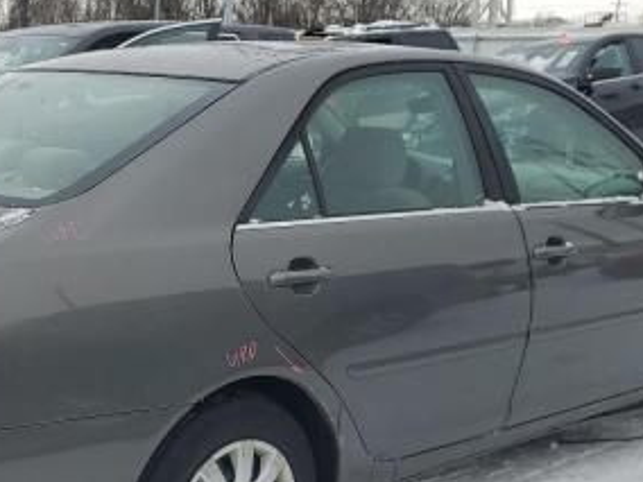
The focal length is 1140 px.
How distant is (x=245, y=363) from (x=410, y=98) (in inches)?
47.6

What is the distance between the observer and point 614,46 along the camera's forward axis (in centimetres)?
1261

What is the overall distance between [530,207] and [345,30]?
9093mm

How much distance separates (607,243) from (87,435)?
2.28 m

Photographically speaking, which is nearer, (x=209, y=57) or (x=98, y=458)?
(x=98, y=458)

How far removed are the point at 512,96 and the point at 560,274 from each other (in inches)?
25.6

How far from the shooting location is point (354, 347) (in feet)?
10.8

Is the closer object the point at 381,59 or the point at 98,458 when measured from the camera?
the point at 98,458

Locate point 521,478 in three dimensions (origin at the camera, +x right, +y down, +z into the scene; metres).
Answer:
(0.76, 0.91, 4.40)

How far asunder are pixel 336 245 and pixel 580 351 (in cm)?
131

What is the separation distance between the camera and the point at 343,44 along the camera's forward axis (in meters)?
3.95

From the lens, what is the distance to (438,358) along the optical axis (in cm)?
357

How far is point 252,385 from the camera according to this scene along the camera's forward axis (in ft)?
10.2

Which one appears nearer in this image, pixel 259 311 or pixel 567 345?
pixel 259 311

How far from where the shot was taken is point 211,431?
9.67 ft

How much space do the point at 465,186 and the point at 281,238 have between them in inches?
34.7

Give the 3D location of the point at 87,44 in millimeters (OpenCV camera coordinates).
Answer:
(-1912, -1609, 9344)

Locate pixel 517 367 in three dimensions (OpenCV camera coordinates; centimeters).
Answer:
(65, 42, 388)

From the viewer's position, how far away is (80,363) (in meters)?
2.63

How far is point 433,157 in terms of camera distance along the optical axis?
12.4 ft

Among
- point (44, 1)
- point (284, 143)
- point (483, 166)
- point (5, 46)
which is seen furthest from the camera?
point (44, 1)

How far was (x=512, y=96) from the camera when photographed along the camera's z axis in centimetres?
415

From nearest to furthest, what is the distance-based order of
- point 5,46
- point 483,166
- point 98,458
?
point 98,458 < point 483,166 < point 5,46
